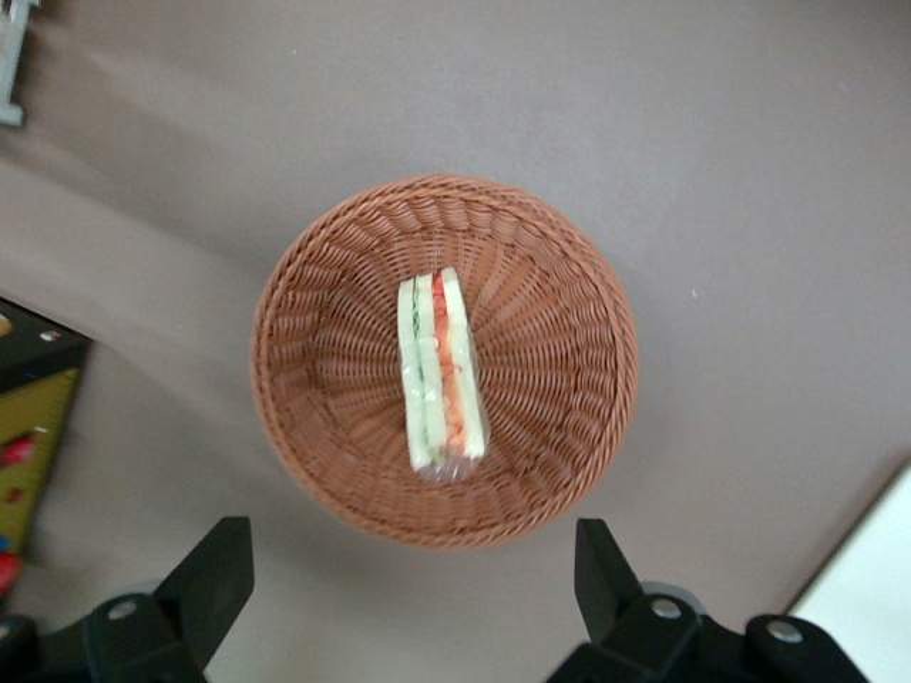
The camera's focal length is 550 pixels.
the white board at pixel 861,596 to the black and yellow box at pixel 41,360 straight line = 72.3 cm.
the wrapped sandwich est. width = 4.9 cm.
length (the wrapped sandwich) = 15.3 cm.
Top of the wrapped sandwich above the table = 12.7 cm.
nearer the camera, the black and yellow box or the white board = The black and yellow box.
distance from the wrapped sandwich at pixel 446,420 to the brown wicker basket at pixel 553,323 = 13.9 cm.
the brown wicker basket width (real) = 28.7 cm.
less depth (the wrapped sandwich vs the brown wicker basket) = The wrapped sandwich.
